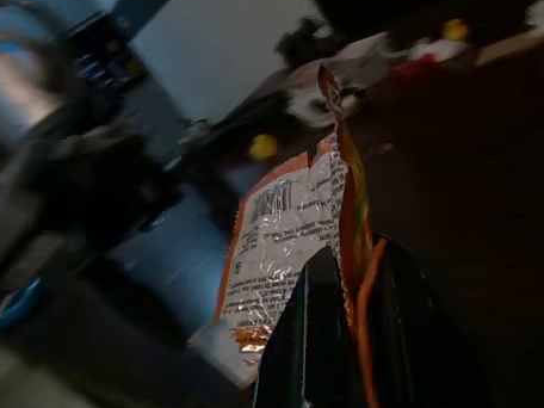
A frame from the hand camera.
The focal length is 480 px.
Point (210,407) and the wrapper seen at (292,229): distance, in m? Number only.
0.188
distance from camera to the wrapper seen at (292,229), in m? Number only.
0.139
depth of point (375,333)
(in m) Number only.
0.080
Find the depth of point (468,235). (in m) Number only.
0.266
